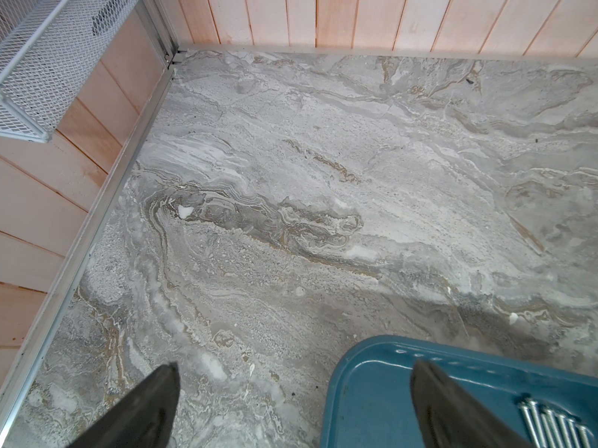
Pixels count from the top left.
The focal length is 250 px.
Q1. Estimate depth: the spot at pixel (554, 46). No need to be exact. Answer in a sentence.
A1. The distance from the camera to the spot at pixel (554, 46) comes out to 40 centimetres.

Q2. With the spot at pixel (234, 156) as zero, what's the depth of the spot at pixel (362, 46)? No need to be exact. Answer in a sentence.
A2. The spot at pixel (362, 46) is more remote from the camera than the spot at pixel (234, 156) by 9 centimetres.

Q3. Tell me the distance from the viewpoint to the spot at pixel (537, 359). No need to be exact. Answer in a sentence.
A3. The distance from the camera to the spot at pixel (537, 359) is 24 centimetres.

Q4. Could you work out the distance between the spot at pixel (517, 374) and the spot at pixel (17, 66)? No need to be exact. Answer in a sentence.
A4. The actual distance between the spot at pixel (517, 374) and the spot at pixel (17, 66) is close to 45 centimetres.

Q5. Could you tell me how far apart the spot at pixel (58, 322) and the spot at pixel (362, 46) really are? No need to be exact. Answer in a sentence.
A5. From the spot at pixel (58, 322) to the spot at pixel (362, 46) it is 58 centimetres.

Q6. Could you estimate how far the spot at pixel (58, 322) is from the camera? No need to be exact. Answer in a sentence.
A6. The distance between the lens and the spot at pixel (58, 322) is 28 centimetres.

Q7. Find the depth of the spot at pixel (517, 374). No need to be exact. Answer in a sentence.
A7. Along the camera's viewing axis, the spot at pixel (517, 374) is 20 centimetres out.

